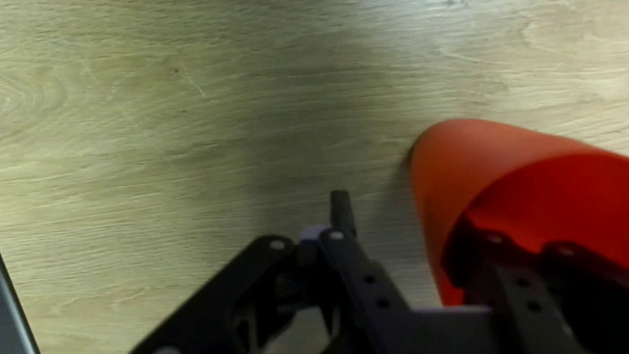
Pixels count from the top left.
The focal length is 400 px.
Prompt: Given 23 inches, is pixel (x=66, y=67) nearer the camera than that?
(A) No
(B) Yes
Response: (B)

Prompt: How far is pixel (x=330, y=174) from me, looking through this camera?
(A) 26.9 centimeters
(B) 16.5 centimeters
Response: (A)

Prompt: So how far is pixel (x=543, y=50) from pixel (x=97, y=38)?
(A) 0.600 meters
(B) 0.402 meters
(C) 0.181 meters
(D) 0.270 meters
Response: (D)

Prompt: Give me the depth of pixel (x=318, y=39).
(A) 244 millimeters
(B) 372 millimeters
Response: (A)

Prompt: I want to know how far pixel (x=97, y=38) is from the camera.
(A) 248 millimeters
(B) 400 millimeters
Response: (A)

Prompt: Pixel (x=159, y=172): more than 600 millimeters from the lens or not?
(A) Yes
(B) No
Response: (B)

